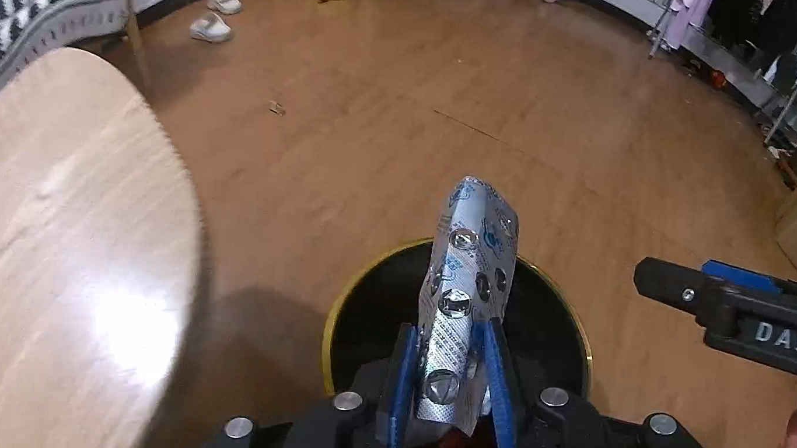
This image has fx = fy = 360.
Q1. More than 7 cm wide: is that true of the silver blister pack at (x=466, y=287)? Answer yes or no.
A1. no

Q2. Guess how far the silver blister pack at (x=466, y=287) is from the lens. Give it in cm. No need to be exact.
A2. It's about 12 cm away.

